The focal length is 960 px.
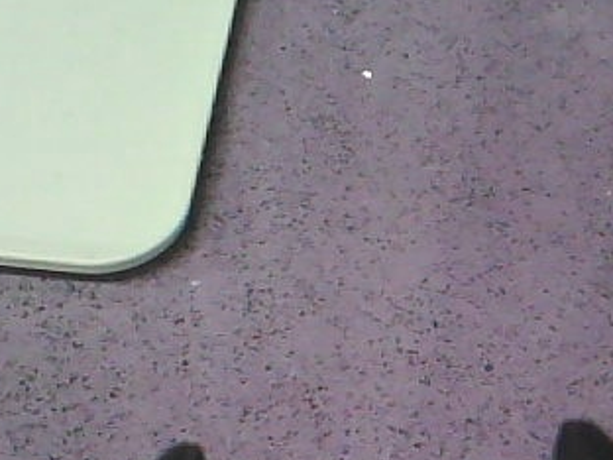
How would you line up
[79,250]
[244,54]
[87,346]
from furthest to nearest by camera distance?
[244,54], [79,250], [87,346]

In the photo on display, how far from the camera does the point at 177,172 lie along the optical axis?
1.349ft

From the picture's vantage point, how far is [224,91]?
0.450 metres

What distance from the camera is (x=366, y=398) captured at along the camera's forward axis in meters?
0.349

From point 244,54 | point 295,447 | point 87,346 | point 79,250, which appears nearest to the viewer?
point 295,447

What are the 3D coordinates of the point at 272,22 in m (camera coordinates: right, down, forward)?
(-0.017, -0.103, 0.484)

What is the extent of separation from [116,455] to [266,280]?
0.293 feet

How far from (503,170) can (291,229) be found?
0.101m

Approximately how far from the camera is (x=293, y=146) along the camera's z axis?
0.430m

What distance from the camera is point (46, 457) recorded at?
0.331 m

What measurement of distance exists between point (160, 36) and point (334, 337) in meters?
0.186

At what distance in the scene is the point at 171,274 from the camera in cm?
38.2

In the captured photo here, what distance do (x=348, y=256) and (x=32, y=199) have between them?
13.0 cm

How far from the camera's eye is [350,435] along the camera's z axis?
1.114 feet

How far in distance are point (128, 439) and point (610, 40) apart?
1.028 ft

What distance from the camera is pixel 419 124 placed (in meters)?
0.442

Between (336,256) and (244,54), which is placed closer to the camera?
(336,256)

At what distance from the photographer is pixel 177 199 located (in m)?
0.399

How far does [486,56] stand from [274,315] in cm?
18.9

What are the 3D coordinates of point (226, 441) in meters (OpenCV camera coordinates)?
(-0.027, 0.073, 0.336)

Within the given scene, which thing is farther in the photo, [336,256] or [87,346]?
[336,256]

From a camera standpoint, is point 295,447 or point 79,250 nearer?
point 295,447

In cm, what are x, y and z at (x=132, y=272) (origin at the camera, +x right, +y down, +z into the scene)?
(-6.7, 1.6, 38.1)
